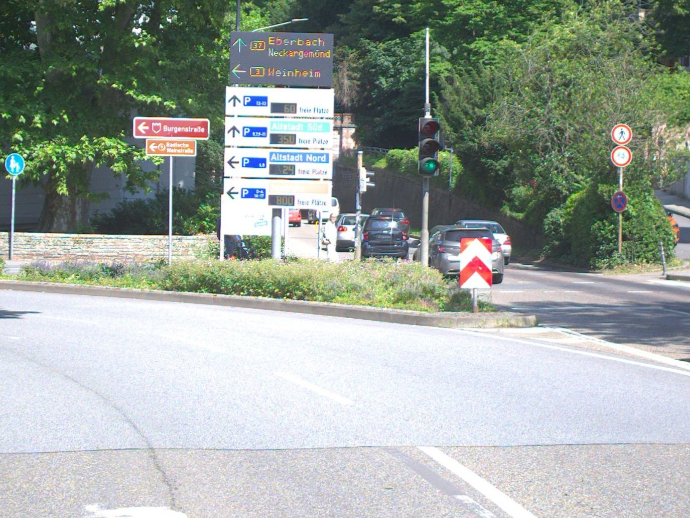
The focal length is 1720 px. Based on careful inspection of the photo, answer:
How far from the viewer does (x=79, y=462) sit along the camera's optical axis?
420 inches

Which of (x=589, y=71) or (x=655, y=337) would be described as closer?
(x=655, y=337)

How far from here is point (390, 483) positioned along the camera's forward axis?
998cm

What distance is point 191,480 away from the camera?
33.0 feet

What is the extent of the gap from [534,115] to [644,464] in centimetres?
4805

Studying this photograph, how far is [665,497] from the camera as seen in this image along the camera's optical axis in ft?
31.2

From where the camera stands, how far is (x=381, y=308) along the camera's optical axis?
2726 cm

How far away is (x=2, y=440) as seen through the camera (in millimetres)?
11752

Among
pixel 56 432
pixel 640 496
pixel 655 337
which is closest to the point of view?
pixel 640 496

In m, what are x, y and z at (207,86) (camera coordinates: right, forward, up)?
(-4.28, 53.36, 5.33)

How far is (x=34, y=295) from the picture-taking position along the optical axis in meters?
32.8

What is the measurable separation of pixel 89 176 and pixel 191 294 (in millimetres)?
24508

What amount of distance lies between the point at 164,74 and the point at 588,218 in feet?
46.0

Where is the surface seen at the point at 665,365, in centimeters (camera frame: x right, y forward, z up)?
(348, 1875, -114)

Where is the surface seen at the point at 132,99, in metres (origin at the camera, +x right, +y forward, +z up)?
(-6.70, 54.09, 4.99)

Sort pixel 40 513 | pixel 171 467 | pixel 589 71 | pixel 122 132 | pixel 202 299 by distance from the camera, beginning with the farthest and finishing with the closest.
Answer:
1. pixel 589 71
2. pixel 122 132
3. pixel 202 299
4. pixel 171 467
5. pixel 40 513

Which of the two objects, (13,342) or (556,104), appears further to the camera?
(556,104)

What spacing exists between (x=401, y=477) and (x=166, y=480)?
1.38 m

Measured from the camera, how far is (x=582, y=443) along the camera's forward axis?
11.9 m

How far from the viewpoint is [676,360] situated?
64.4ft

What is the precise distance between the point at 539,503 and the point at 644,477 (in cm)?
132

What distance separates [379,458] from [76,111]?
138 feet

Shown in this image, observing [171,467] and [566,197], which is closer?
[171,467]
